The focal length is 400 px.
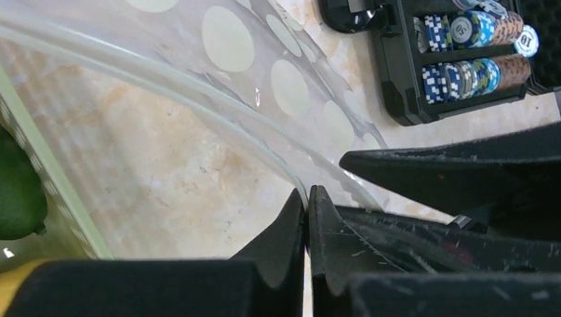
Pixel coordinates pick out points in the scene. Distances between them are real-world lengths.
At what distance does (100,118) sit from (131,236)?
8.6 cm

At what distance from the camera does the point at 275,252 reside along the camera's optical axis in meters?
0.09

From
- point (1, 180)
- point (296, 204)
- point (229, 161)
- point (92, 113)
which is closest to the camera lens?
point (296, 204)

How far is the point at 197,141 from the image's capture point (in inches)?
12.58

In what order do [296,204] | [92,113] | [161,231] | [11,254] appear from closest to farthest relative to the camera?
1. [296,204]
2. [11,254]
3. [92,113]
4. [161,231]

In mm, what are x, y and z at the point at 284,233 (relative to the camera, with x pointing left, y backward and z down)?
(-1, -99, 18)

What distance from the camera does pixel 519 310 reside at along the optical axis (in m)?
0.03

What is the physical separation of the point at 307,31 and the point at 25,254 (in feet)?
0.92

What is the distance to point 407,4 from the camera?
1.220ft

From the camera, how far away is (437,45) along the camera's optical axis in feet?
1.29

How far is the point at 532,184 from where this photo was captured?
0.14 meters

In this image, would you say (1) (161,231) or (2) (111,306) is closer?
(2) (111,306)

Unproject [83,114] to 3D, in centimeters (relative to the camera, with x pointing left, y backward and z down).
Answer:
(13.3, -28.1, -3.0)

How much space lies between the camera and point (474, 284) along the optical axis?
3.2cm

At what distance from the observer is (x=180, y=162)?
31.2cm

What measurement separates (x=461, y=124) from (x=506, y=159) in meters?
0.38

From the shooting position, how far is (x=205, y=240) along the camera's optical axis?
1.048ft

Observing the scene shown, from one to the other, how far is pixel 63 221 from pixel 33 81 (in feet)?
0.30

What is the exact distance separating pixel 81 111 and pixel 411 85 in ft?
0.92

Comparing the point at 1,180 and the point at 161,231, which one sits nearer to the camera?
the point at 1,180

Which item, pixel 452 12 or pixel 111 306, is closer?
pixel 111 306

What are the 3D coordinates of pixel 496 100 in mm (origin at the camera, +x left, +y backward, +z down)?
(-253, -449, -68)
